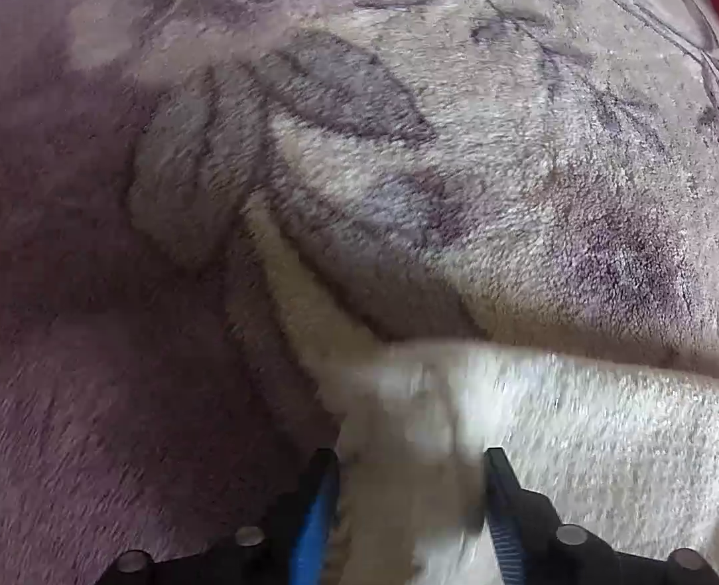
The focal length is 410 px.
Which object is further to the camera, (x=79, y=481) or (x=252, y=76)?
(x=252, y=76)

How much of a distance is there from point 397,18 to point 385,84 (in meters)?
0.06

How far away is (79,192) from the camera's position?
5.30 inches

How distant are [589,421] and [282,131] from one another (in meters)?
0.16

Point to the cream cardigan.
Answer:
[637,451]

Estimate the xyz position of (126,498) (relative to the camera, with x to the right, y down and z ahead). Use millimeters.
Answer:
(-87, 70, 117)

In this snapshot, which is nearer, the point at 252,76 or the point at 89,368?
the point at 89,368

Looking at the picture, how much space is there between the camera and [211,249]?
14.6 cm

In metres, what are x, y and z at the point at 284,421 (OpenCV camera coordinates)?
(-0.027, 0.045, 0.138)

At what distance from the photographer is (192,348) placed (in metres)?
0.14

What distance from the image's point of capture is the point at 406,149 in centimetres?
17.4

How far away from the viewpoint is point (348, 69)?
0.583ft

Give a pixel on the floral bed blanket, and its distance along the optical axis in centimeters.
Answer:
(404, 133), 17.7 centimeters

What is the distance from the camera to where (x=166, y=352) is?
13.3 cm

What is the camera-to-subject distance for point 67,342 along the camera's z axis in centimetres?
12.3

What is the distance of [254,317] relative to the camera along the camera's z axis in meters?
0.14

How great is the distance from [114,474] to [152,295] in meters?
0.07

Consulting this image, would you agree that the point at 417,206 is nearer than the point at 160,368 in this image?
No

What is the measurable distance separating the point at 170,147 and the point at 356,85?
8.7 cm
